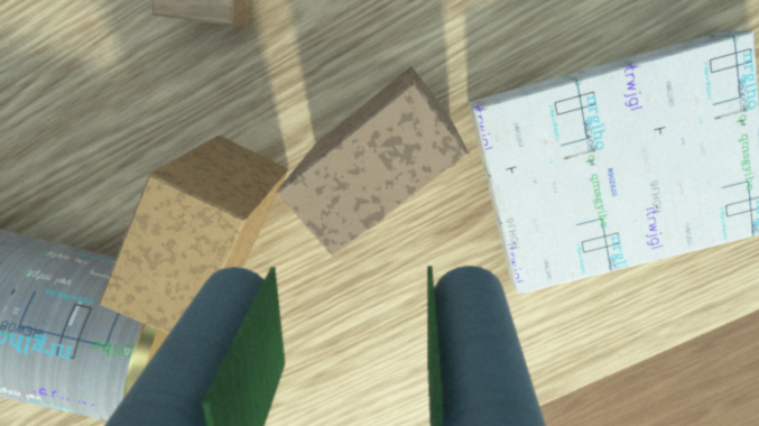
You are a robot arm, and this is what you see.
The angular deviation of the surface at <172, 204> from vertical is 90°.
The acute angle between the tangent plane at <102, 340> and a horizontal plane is 31°.
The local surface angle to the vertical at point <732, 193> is 90°.
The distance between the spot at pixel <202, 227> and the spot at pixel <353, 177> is 0.055 m.
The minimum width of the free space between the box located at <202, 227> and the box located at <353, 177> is 0.016 m.
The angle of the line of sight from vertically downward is 17°.
